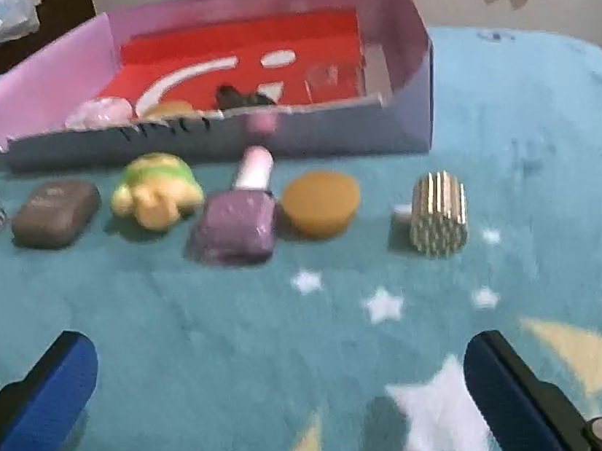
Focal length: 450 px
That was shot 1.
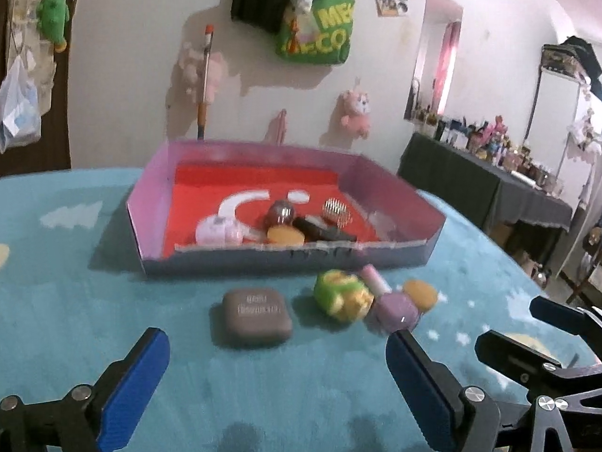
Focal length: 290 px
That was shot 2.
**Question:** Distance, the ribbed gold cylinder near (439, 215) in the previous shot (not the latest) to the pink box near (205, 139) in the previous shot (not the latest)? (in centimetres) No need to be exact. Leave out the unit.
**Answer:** 14

